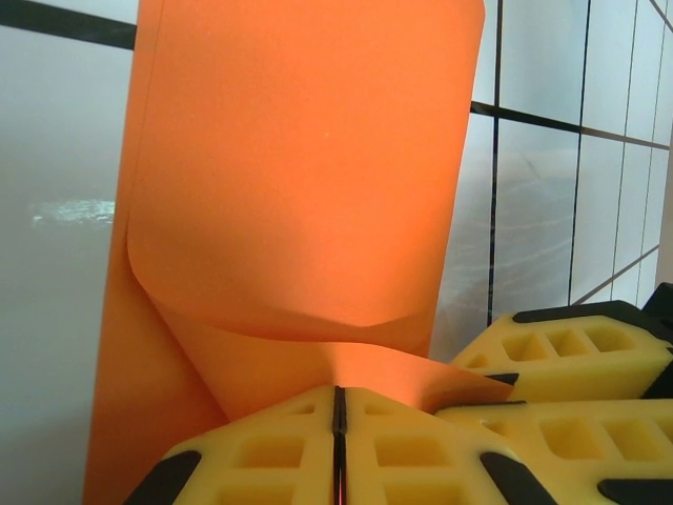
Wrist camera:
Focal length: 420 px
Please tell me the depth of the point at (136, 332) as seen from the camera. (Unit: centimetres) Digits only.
7.1
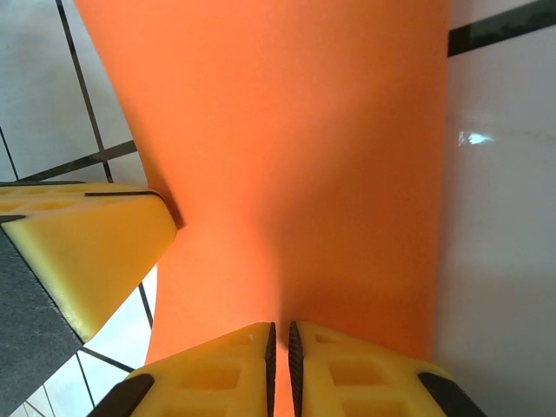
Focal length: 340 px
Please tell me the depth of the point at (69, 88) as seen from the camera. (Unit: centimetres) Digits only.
13.0
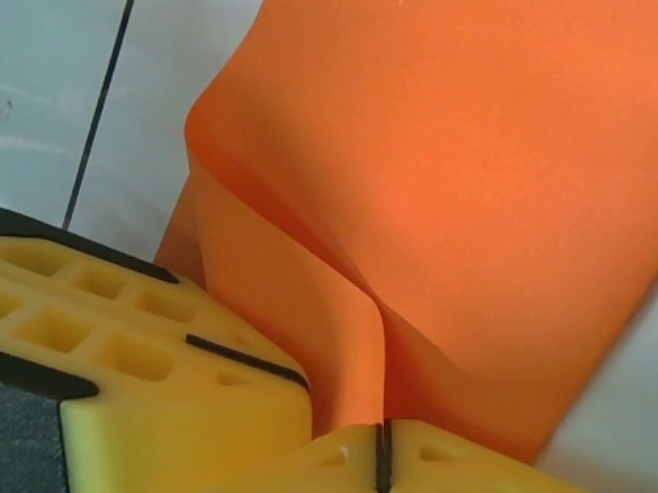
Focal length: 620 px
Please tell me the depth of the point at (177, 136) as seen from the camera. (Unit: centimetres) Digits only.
14.7
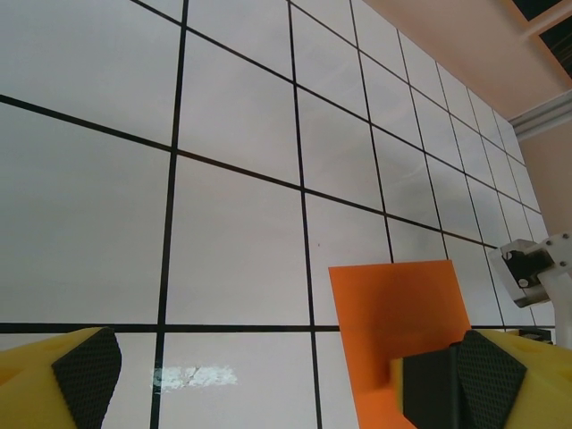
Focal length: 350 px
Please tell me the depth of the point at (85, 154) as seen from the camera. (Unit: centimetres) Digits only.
17.5
